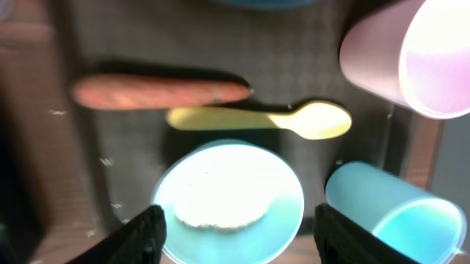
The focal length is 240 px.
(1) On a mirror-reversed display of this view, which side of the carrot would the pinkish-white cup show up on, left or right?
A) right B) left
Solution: B
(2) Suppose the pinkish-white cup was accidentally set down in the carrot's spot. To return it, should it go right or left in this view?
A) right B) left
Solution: A
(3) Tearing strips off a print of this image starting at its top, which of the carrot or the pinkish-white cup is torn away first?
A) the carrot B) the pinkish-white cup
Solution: B
